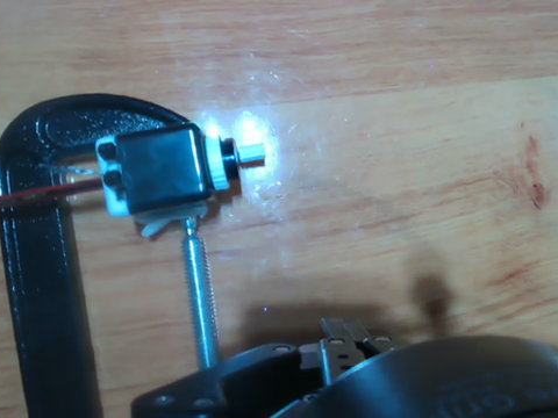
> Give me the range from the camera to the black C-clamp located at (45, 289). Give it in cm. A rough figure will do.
Around 35 cm
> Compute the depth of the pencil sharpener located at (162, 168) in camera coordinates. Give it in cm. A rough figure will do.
Around 28 cm
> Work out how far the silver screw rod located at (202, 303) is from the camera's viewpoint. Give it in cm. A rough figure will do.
Around 36 cm
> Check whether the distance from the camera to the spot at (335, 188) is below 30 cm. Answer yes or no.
No
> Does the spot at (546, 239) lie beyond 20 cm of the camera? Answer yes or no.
Yes
